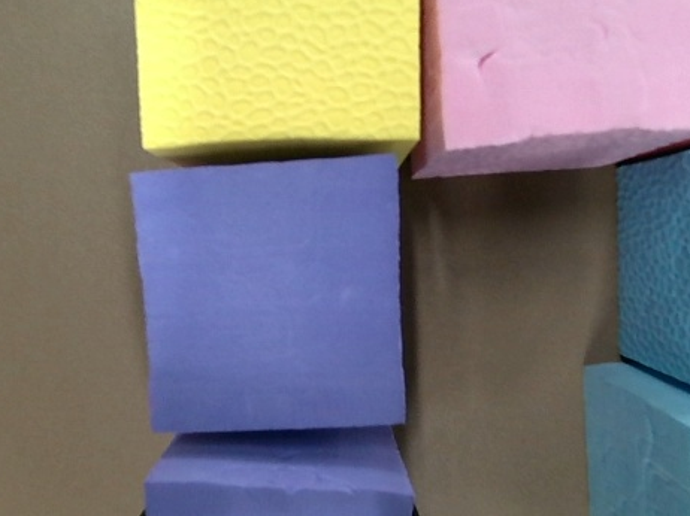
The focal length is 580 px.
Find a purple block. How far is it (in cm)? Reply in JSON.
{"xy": [268, 260], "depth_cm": 12.5}
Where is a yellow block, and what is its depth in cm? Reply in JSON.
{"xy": [278, 48], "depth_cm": 12.1}
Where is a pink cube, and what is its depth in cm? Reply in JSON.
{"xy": [574, 54], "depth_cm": 12.1}
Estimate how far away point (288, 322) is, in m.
0.127
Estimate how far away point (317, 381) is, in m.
0.128
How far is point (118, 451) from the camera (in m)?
0.200
